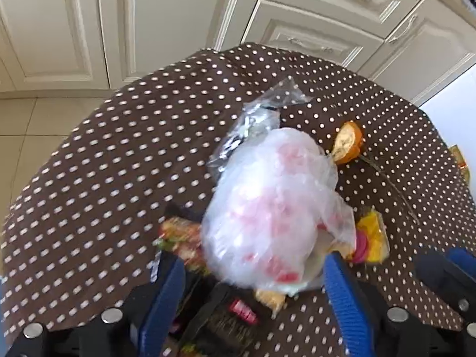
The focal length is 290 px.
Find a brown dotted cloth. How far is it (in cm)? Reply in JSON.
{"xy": [102, 200], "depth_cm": 19.1}
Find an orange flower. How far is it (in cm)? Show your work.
Location: (348, 143)
Opposite edges: (341, 164), (355, 122)
Size in the image = √((355 − 341)² + (164 − 122)²) = 44 px
Real size ≈ 4.0 cm
Distance = focal length × real size ÷ size in the image = 290 × 4.0 ÷ 44 = 26.4 cm
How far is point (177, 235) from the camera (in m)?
0.182
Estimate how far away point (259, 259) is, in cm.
15.2
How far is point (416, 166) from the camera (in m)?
0.304
